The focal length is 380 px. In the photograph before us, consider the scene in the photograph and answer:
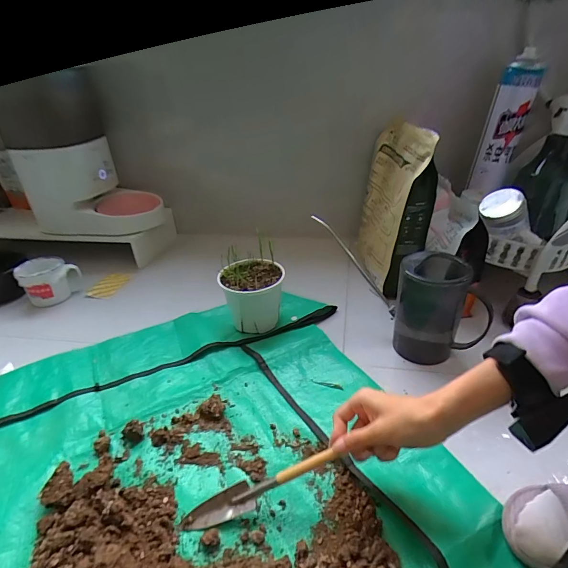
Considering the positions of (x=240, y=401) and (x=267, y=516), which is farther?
(x=240, y=401)

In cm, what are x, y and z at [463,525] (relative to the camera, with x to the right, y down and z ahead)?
(18.1, 24.4, 37.8)

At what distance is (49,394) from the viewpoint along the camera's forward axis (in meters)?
0.561

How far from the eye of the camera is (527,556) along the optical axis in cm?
35.2

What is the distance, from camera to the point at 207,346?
2.066ft

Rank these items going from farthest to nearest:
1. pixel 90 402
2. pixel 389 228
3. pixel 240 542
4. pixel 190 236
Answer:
1. pixel 190 236
2. pixel 389 228
3. pixel 90 402
4. pixel 240 542

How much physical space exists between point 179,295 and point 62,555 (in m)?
0.537

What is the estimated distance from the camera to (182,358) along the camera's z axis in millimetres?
621

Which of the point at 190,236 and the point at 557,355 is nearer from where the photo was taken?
the point at 557,355

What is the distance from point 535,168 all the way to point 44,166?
0.958 m

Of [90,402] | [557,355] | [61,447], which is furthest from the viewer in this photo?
[90,402]

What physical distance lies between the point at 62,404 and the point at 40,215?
0.511 metres

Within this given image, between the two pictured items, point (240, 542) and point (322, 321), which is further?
point (322, 321)

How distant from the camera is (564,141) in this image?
0.631 m

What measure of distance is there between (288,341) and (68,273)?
48.3cm

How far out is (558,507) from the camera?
37.0 centimetres

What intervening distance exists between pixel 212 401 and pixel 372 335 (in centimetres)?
30.2

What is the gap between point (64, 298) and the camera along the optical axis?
78.0 centimetres

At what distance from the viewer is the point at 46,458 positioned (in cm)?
47.5

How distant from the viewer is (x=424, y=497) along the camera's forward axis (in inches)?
15.85

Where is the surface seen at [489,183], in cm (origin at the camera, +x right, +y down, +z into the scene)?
(39.1, -19.1, 71.4)

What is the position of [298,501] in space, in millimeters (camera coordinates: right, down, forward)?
(16, 244, 420)

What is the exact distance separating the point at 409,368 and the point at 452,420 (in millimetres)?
234
